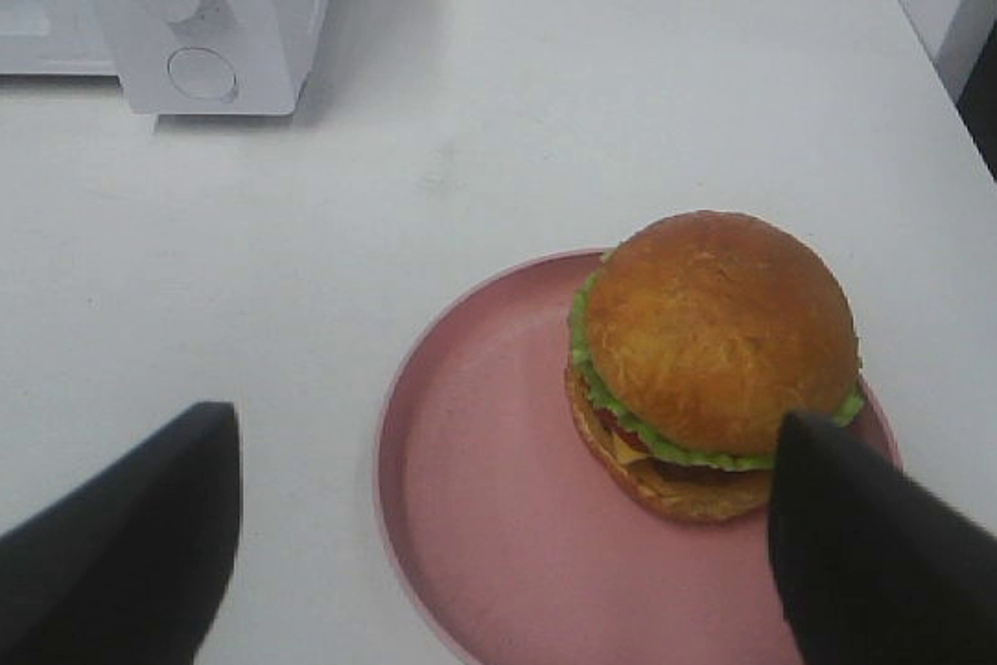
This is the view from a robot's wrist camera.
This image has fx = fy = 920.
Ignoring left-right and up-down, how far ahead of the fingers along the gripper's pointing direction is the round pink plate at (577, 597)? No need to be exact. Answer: 17 centimetres
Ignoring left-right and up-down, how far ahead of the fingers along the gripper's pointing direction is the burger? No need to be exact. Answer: 19 centimetres
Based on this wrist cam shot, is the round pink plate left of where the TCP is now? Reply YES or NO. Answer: NO
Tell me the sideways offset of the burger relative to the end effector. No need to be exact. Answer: 7 centimetres to the right
